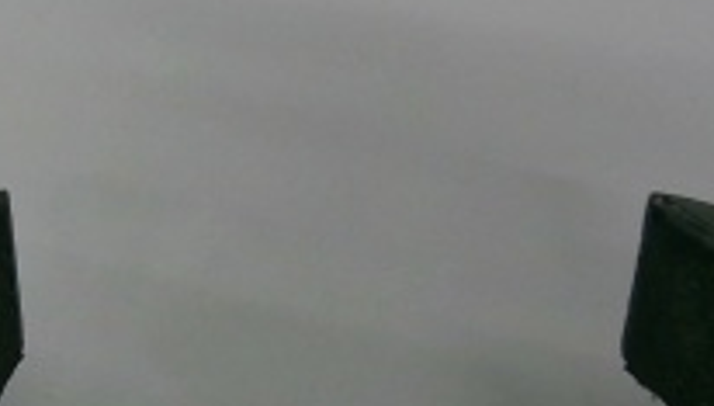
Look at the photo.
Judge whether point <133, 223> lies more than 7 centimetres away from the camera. yes
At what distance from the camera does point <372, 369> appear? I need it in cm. 12.0 centimetres
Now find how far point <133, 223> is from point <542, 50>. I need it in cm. 8.7 centimetres
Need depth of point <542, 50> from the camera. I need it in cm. 15.6 centimetres
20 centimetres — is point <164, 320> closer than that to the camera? yes
